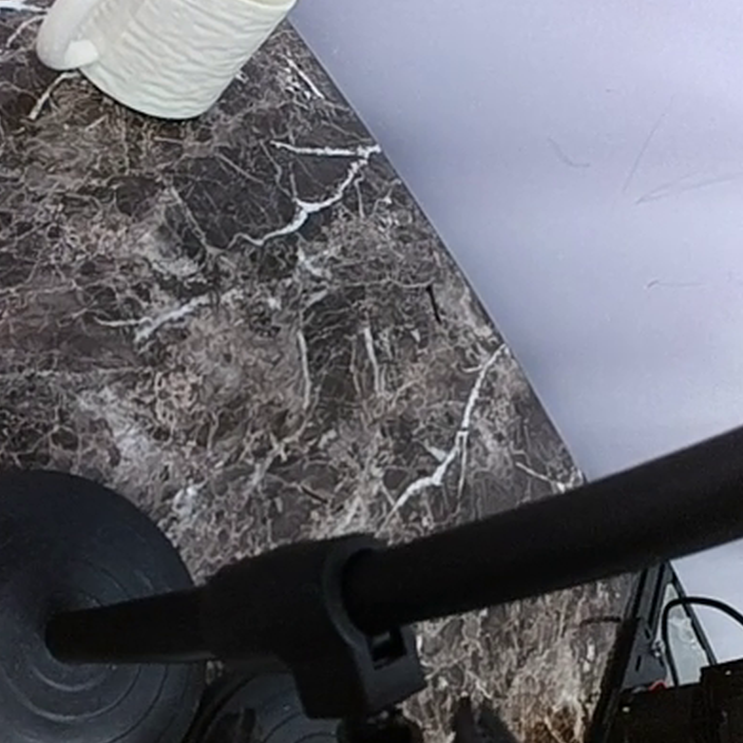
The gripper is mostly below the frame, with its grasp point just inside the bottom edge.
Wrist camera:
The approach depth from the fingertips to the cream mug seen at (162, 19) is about 239 millimetres.
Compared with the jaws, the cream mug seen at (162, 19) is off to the left.
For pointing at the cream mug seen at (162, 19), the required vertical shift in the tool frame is up.
